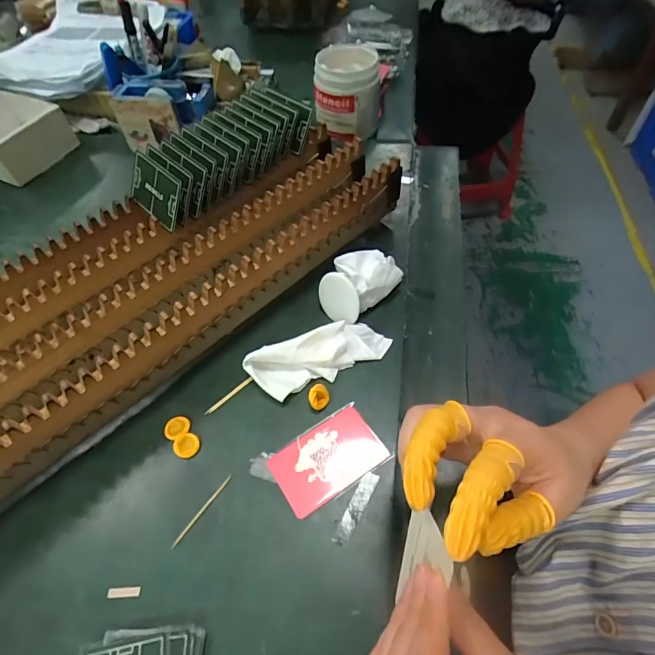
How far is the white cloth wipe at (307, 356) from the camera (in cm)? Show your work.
Edges: (255, 382), (380, 333)
True size ≈ 12.2 cm
Apparent size = √((380 − 255)² + (382 − 333)²) = 134 px
Focal length ≈ 410 px
Distance = focal length × true size / apparent size = 410 × 12.2 / 134 = 37.3 cm
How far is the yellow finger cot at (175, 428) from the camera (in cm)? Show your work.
Edges: (164, 435), (189, 419)
True size ≈ 2.6 cm
Apparent size = √((189 − 164)² + (435 − 419)²) = 30 px
Distance = focal length × true size / apparent size = 410 × 2.6 / 30 = 35.5 cm
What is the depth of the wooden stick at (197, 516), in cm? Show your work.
Edges: (231, 475), (171, 548)
True size ≈ 7.3 cm
Apparent size = √((231 − 171)² + (548 − 475)²) = 94 px
Distance = focal length × true size / apparent size = 410 × 7.3 / 94 = 31.8 cm
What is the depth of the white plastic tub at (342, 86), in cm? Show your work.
Edges: (347, 43), (347, 136)
True size ≈ 13.6 cm
Apparent size = 136 − 43 = 93 px
Distance = focal length × true size / apparent size = 410 × 13.6 / 93 = 60.0 cm
